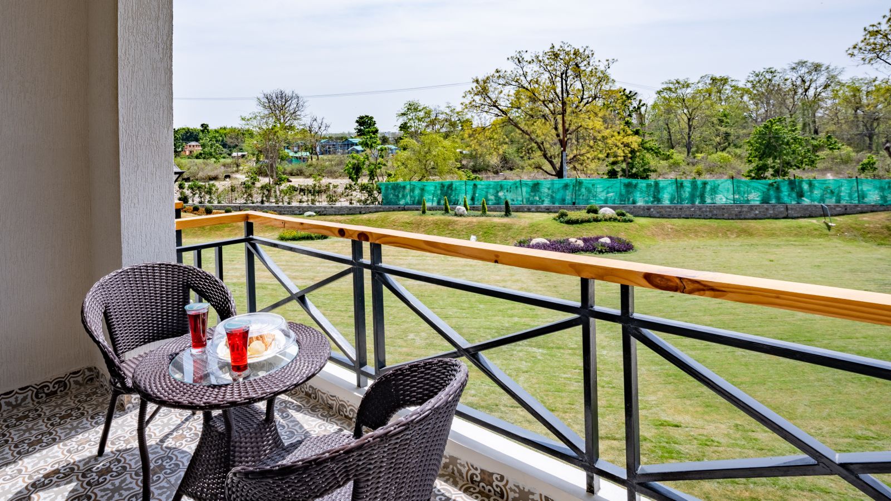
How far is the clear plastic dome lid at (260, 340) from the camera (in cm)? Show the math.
Opposite edges: (211, 348), (294, 335)
Physical span ~ 23.5 cm
Span in pixels = sqrt((294 - 211)**2 + (348 - 335)**2) = 84 px
Focal length ~ 530 px
Depth = focal length * physical span / span in pixels = 530 * 23.5 / 84 = 148.3 cm
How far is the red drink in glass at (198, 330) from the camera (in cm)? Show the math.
Opposite edges: (199, 302), (195, 352)
Physical span ~ 14.0 cm
Span in pixels = sqrt((199 - 195)**2 + (352 - 302)**2) = 50 px
Depth = focal length * physical span / span in pixels = 530 * 14.0 / 50 = 148.4 cm
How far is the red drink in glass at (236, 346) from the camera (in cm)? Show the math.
Opposite edges: (237, 319), (234, 380)
Physical span ~ 15.4 cm
Span in pixels = sqrt((237 - 234)**2 + (380 - 319)**2) = 61 px
Depth = focal length * physical span / span in pixels = 530 * 15.4 / 61 = 133.8 cm
